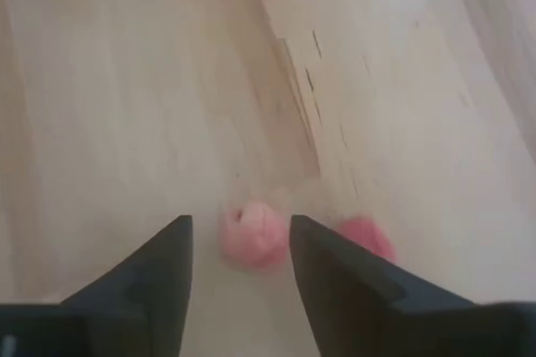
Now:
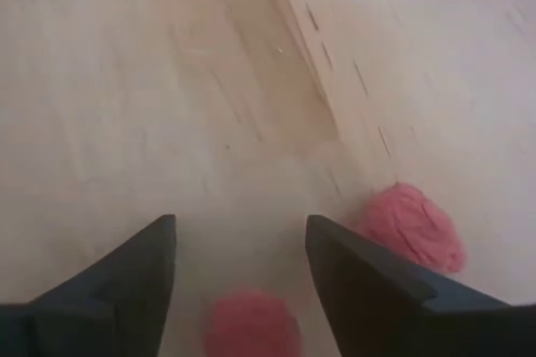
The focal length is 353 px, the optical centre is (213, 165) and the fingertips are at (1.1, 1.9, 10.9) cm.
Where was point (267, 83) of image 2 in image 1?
[271, 129]
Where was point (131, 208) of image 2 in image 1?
[164, 215]
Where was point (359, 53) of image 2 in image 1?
[342, 112]
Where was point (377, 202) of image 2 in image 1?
[344, 226]
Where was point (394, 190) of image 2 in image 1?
[357, 219]
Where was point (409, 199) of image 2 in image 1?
[368, 227]
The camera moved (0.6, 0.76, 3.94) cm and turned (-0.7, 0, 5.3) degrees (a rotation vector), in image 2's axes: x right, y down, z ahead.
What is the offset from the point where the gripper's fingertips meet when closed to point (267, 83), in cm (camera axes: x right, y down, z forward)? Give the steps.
In image 1: (271, 129)
Lens distortion: small
Without the rotation = (271, 129) rotated by (0.7, 0, -5.3) degrees = (267, 119)
Disparity in y = 119 - 83 = 36 px
Pixels from centre = 119 - 165 = -46 px
Depth = (focal length * move down - pixels from centre * move ahead) / disparity = (353 * 0.76 - (-46) * 3.94) / 36 = (268.28 - (-181.24)) / 36 = 449.52 / 36 = 12.5 cm
Right of the camera = (x - centre x) * depth / focal length = (267 - 213) * 12.5 / 353 = 1.9 cm
Down from the camera = (y - centre y) * depth / focal length = (83 - 165) * 12.5 / 353 = -2.9 cm
Offset = (right, down, depth) - fingertips = (1.9, -2.9, 12.5) - (1.1, 1.9, 10.9) = (0.8, -4.8, 1.6) cm
Between the fingers? no
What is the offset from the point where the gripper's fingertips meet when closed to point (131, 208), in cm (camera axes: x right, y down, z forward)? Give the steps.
In image 1: (164, 215)
Lens distortion: small
Without the rotation = (164, 215) rotated by (0.7, 0, -5.3) degrees = (169, 215)
Disparity in x = 169 - 131 = 38 px
Pixels from centre = 169 - 213 = -44 px
Depth = (focal length * move right - pixels from centre * move ahead) / disparity = (353 * 0.6 - (-44) * 3.94) / 38 = (211.8 - (-173.36)) / 38 = 385.16 / 38 = 10.1 cm
Right of the camera = (x - centre x) * depth / focal length = (131 - 213) * 10.1 / 353 = -2.3 cm
Down from the camera = (y - centre y) * depth / focal length = (208 - 165) * 10.1 / 353 = 1.2 cm
Offset = (right, down, depth) - fingertips = (-2.3, 1.2, 10.1) - (1.1, 1.9, 10.9) = (-3.4, -0.7, -0.8) cm
Between the fingers? maybe
